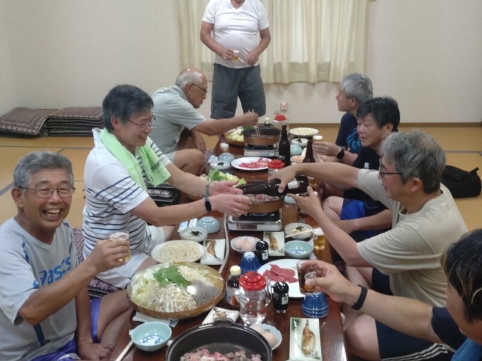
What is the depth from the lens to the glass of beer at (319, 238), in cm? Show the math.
Opposite edges: (318, 226), (319, 250)
Physical size across the view: about 10.2 cm
Size in the image = sqrt((319 - 318)^2 + (250 - 226)^2) = 24 px
Focal length: about 480 px
Distance = focal length * physical size / size in the image = 480 * 10.2 / 24 = 204.0 cm
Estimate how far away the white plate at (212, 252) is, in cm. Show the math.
Opposite edges: (212, 239), (212, 265)
Physical size across the view: about 10.9 cm
Size in the image = 265 - 239 = 26 px
Distance = focal length * physical size / size in the image = 480 * 10.9 / 26 = 201.2 cm
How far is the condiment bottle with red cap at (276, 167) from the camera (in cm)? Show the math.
Opposite edges: (268, 173), (284, 163)
Physical size across the view: about 11.5 cm
Size in the image = sqrt((284 - 268)^2 + (173 - 163)^2) = 19 px
Distance = focal length * physical size / size in the image = 480 * 11.5 / 19 = 290.5 cm
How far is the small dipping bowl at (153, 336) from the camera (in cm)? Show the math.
Opposite edges: (129, 334), (172, 334)
Physical size across the view: about 13.2 cm
Size in the image = 172 - 129 = 43 px
Distance = focal length * physical size / size in the image = 480 * 13.2 / 43 = 147.3 cm
